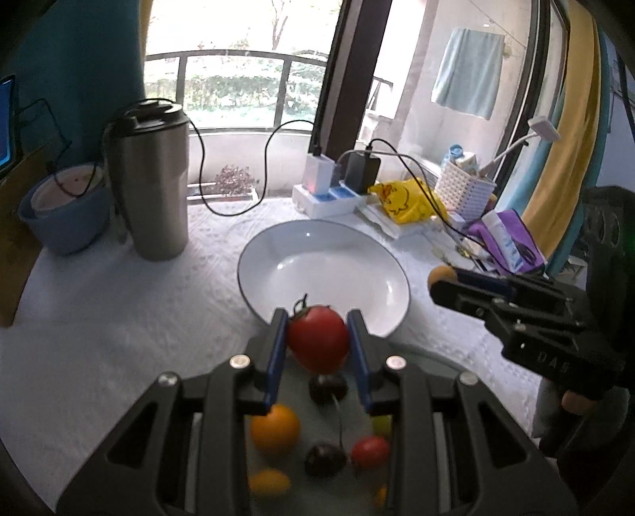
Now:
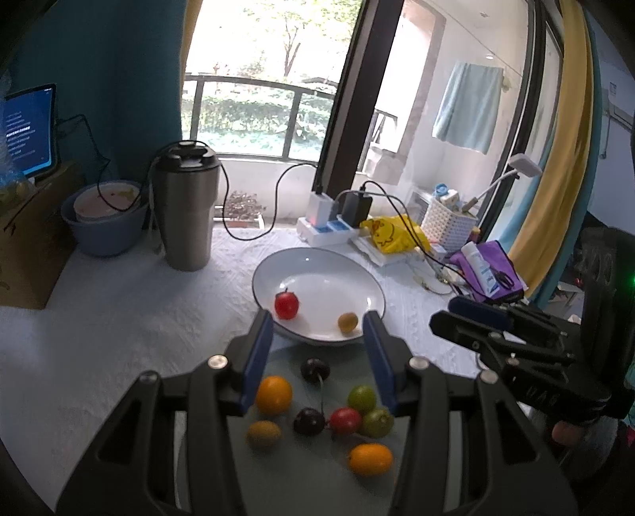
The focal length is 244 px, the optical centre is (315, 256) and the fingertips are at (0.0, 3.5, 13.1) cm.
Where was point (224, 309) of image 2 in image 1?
[205, 307]
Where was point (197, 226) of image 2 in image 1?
[165, 201]
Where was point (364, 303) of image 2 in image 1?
[382, 287]
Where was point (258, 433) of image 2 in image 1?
[262, 491]
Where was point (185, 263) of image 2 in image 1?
[157, 251]
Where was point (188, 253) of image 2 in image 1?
[159, 237]
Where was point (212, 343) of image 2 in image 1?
[189, 356]
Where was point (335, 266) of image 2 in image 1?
[342, 241]
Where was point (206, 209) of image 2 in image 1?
[175, 179]
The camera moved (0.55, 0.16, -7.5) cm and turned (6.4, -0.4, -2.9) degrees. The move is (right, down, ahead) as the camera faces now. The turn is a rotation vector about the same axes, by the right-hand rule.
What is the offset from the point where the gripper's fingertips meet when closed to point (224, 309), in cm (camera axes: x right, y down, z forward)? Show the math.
Same point in image 1: (205, 307)
Lens distortion: too large to triangulate
Estimated depth ~ 28.1 cm
Right of the camera ~ -11.2 cm
Down from the camera ~ 6.5 cm
From the fingertips = (right, down, depth) - fingertips = (-11.2, 6.5, 28.1) - (0.0, 3.5, 13.1) = (-11.2, 3.0, 15.0) cm
If I closed now, would that point be between the fingertips? no
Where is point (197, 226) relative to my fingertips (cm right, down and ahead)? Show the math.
Same point in image 1: (165, 201)
Lens distortion: too large to triangulate
Estimated depth ~ 28.3 cm
Right of the camera ~ -15.0 cm
Down from the camera ~ -3.9 cm
From the fingertips = (right, down, depth) - fingertips = (-15.0, -3.9, 28.3) - (0.0, 3.5, 13.1) = (-15.0, -7.4, 15.2) cm
If I closed now, would that point be between the fingertips? no
